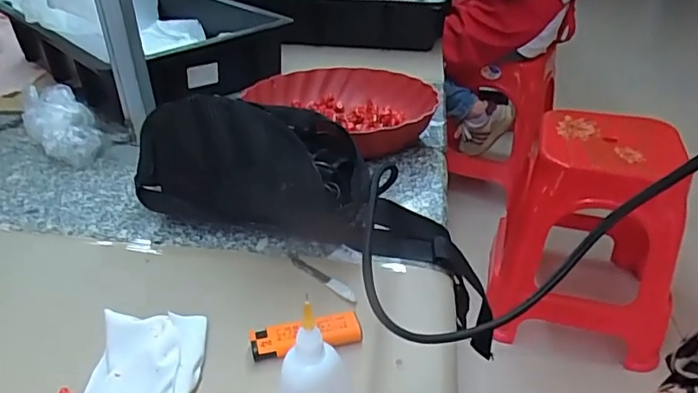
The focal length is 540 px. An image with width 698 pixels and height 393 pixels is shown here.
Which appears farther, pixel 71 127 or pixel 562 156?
pixel 562 156

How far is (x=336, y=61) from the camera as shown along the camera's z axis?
1072 mm

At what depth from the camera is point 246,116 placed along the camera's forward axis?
0.482 meters

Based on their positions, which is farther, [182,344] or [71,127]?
[71,127]

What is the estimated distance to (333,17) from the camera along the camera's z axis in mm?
981

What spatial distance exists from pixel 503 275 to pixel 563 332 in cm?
19.5

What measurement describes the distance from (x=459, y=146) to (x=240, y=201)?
1.426 meters

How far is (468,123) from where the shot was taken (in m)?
1.744

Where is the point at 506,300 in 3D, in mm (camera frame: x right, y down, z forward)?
(403, 266, 1394)

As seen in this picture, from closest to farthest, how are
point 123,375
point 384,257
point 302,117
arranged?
point 123,375, point 384,257, point 302,117

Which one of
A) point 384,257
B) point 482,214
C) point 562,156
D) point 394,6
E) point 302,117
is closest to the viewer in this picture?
point 384,257

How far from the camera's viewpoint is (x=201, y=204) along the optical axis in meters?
0.522

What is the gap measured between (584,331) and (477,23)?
36.09 inches

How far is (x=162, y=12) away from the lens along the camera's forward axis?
1117mm

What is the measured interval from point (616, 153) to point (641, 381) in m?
0.566

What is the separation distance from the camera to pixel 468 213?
1877 millimetres

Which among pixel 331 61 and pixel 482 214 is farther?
pixel 482 214

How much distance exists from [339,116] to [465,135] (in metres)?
1.114

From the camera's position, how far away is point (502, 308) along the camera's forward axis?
1.391m

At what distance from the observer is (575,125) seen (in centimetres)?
130.0

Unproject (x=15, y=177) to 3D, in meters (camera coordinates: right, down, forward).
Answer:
(-0.394, -0.023, 0.625)

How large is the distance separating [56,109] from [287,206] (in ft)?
1.207

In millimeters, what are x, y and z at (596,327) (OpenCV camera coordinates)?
(602, 320, 1332)
